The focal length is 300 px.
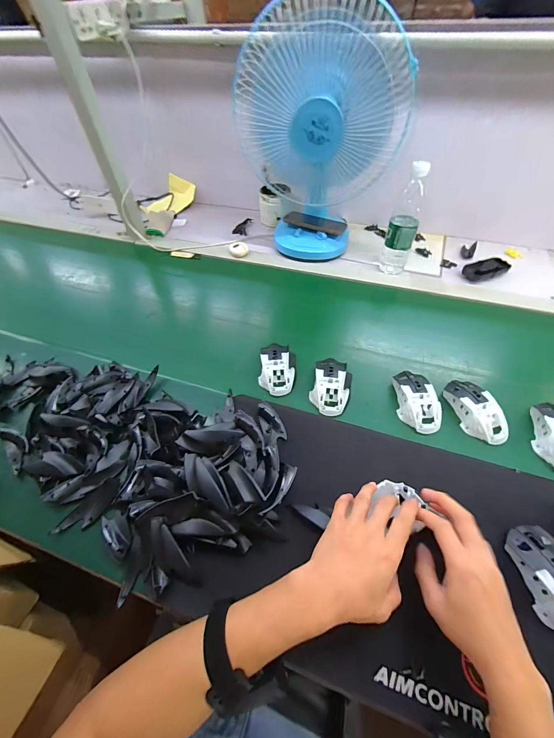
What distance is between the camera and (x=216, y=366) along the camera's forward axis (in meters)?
1.327

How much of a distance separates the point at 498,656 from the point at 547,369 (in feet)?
5.069

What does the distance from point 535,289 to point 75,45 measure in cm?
111.8

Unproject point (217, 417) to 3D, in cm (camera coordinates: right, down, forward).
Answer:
(-9.9, 8.1, 49.9)

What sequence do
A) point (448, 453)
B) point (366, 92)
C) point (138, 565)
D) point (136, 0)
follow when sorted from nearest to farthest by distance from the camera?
point (138, 565) < point (448, 453) < point (366, 92) < point (136, 0)

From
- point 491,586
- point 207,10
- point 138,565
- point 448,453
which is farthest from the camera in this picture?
point 207,10

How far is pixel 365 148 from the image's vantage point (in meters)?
0.612

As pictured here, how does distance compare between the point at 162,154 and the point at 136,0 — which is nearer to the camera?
the point at 136,0

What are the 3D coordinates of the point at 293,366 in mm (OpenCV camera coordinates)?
(30, -4, 552)

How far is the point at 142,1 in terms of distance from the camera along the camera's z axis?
0.776 metres

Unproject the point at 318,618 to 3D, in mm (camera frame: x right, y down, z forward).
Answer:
(37, 221, 267)

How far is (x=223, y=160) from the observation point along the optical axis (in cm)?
120.5

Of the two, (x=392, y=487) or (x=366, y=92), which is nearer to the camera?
(x=392, y=487)

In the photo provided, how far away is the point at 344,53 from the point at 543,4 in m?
1.204

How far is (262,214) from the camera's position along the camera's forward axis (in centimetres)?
91.4

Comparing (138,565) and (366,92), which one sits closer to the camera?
(138,565)

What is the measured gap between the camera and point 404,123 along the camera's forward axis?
1.879ft

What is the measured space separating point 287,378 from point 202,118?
3.539ft

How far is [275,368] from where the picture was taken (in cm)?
54.4

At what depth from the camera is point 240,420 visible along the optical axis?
427mm

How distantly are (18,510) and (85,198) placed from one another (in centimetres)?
97.8

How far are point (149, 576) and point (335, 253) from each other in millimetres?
770

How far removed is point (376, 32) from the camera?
46.9cm
